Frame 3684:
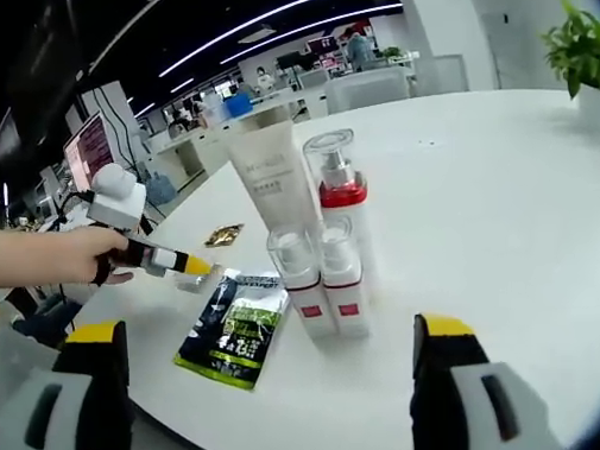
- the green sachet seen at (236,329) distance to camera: 258 mm
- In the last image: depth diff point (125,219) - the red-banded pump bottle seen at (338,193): 54 mm
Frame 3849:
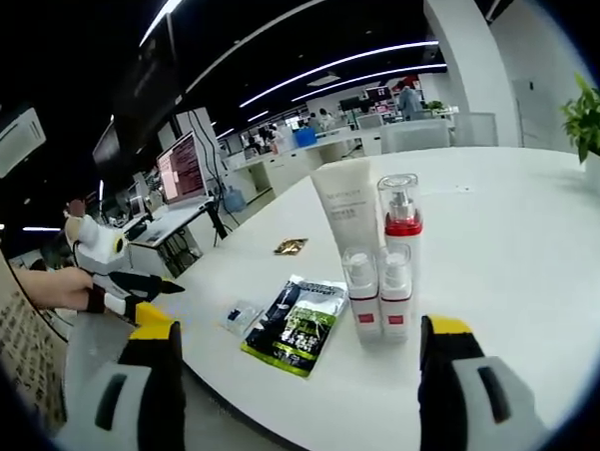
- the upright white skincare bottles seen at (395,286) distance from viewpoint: 156 mm
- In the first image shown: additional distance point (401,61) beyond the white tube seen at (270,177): 3282 mm
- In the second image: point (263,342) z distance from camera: 252 mm
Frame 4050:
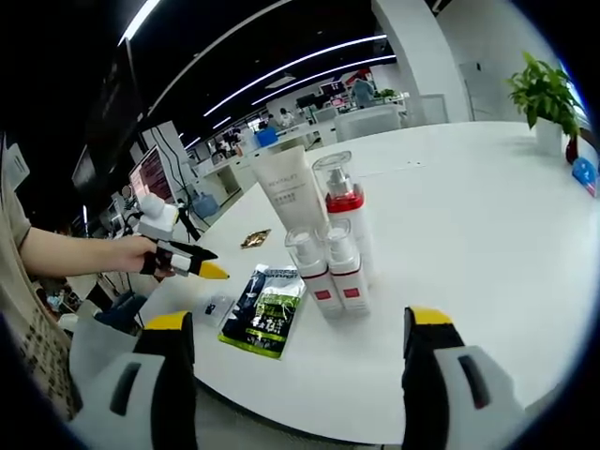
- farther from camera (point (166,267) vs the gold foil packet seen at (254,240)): The gold foil packet seen at (254,240)
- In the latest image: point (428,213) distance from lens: 294 mm
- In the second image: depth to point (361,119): 3008 mm
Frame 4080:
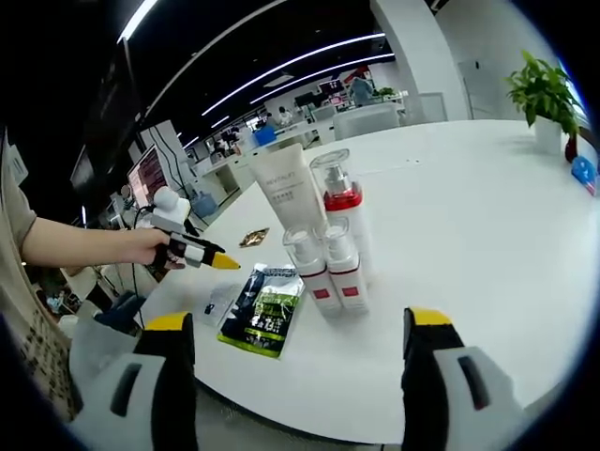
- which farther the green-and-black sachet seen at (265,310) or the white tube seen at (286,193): The green-and-black sachet
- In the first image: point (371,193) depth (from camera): 410 mm
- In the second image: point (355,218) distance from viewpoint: 201 mm
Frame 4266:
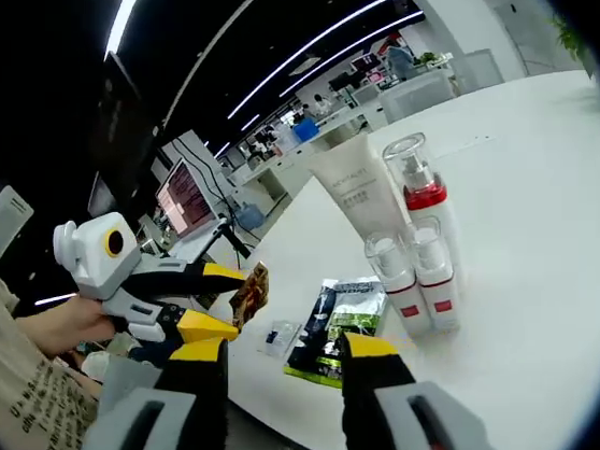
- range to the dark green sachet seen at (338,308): 289 mm
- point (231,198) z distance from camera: 3653 mm
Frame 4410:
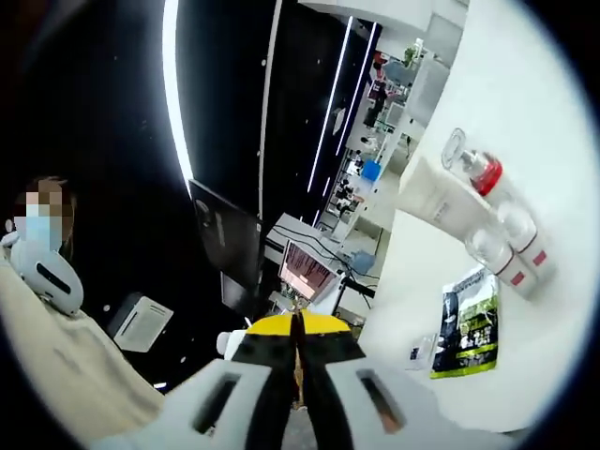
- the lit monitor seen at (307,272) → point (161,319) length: 2914 mm
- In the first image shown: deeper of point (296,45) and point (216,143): Point (296,45)
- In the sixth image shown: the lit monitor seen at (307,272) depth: 764 mm
